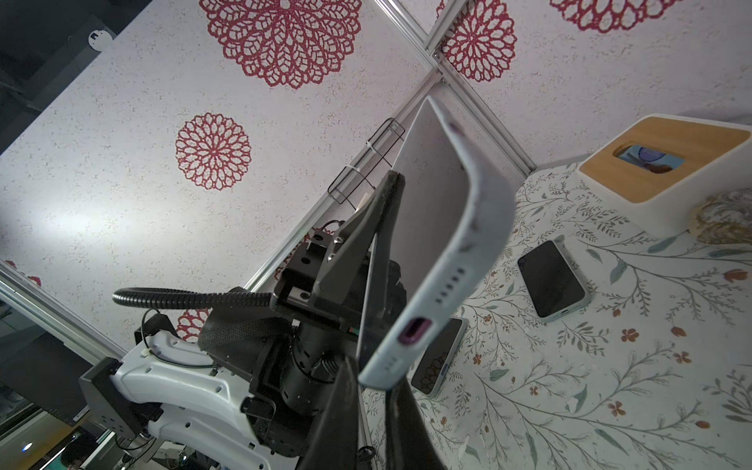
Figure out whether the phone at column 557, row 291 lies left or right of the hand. Right
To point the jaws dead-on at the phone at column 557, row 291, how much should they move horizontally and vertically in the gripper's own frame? Right: 27.7 centimeters, down: 16.7 centimeters
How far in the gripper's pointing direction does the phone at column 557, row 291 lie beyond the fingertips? About 25.8 centimeters
